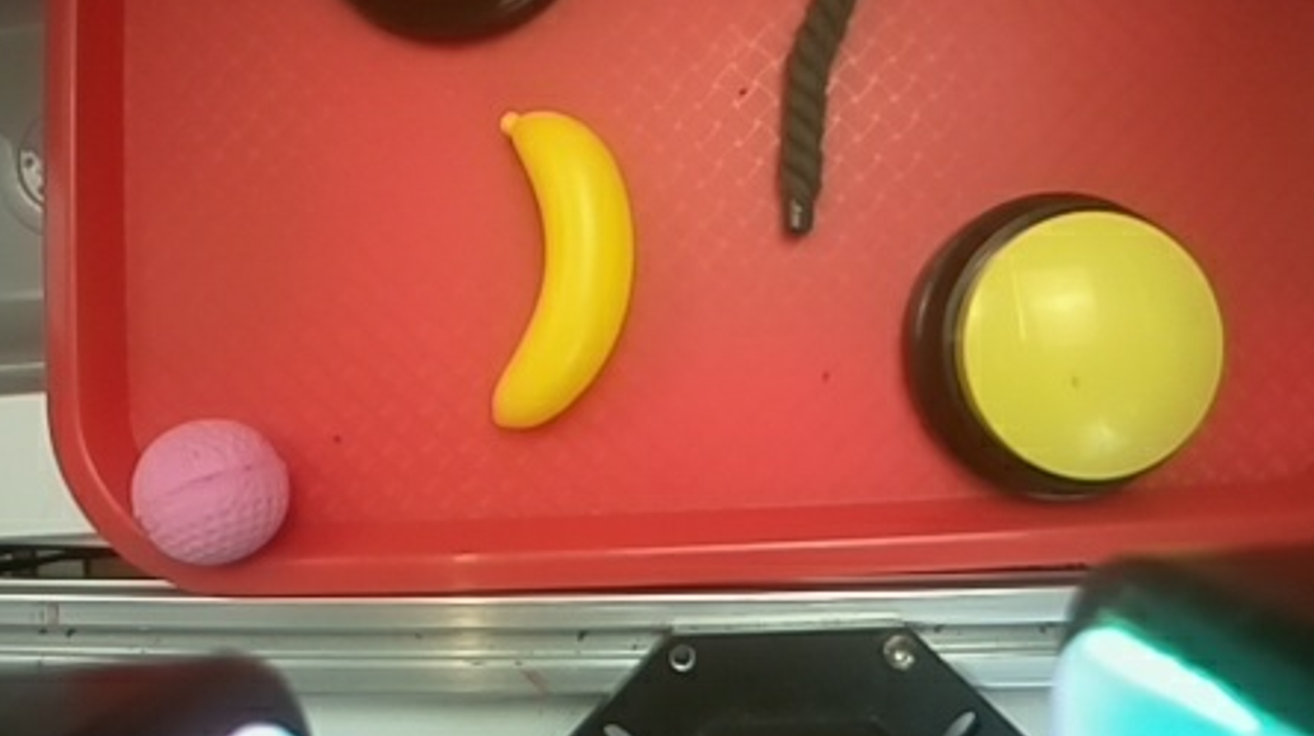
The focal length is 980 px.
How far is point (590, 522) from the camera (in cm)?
27.9
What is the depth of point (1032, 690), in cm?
27.5
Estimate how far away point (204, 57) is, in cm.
28.2
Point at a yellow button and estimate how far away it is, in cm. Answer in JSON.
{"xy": [1085, 345], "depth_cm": 24.9}
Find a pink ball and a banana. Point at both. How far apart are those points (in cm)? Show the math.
Pink ball: pixel (210, 490), depth ~ 25.2 cm
Banana: pixel (564, 266), depth ~ 26.4 cm
Difference in the image plane ~ 11.0 cm
Depth difference = 26.4 - 25.2 = 1.2 cm
Total distance = sqrt(difference in the image plane**2 + depth difference**2) = sqrt(11.0**2 + 1.2**2) = 11.1 cm
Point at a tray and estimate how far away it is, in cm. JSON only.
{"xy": [101, 89], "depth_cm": 27.5}
